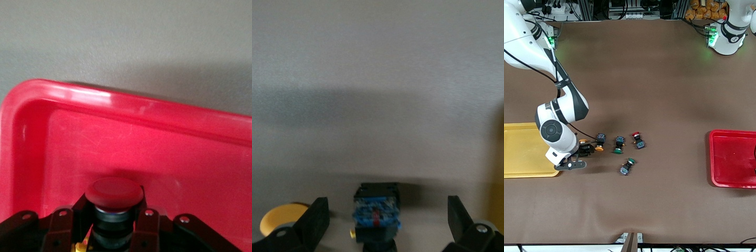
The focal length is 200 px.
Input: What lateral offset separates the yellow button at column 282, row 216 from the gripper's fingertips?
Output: 9cm left.
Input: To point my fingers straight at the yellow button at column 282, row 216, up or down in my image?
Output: Down.
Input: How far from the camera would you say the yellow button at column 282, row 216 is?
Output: Roughly 17cm.
